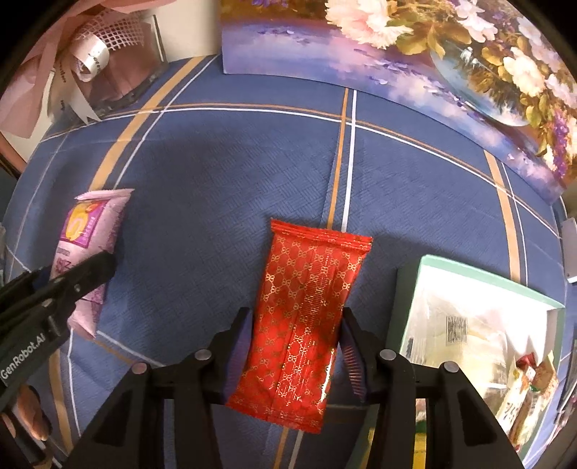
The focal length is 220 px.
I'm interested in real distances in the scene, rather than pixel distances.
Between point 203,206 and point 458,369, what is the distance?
0.17m

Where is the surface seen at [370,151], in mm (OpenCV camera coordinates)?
(66, -86, 164)

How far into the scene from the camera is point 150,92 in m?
0.19

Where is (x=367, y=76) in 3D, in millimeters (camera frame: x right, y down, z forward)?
(81, -192, 172)

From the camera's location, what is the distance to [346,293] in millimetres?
110

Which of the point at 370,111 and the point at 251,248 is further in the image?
the point at 370,111

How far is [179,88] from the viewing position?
0.19m

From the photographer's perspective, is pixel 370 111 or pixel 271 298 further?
pixel 370 111

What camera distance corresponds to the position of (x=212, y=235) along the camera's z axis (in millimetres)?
138

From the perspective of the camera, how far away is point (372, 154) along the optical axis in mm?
163

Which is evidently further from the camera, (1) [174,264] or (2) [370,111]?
(2) [370,111]

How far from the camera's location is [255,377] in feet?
0.32

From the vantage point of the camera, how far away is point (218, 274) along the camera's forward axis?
13.1cm

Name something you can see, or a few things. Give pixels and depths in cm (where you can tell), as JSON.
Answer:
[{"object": "green-rimmed box", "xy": [480, 278], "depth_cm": 11.5}, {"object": "pink packet", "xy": [88, 245]}]

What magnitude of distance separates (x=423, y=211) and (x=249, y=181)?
135 millimetres

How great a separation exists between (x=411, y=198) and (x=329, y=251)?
0.09 m

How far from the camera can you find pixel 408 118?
183 millimetres

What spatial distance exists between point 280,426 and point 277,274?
96mm
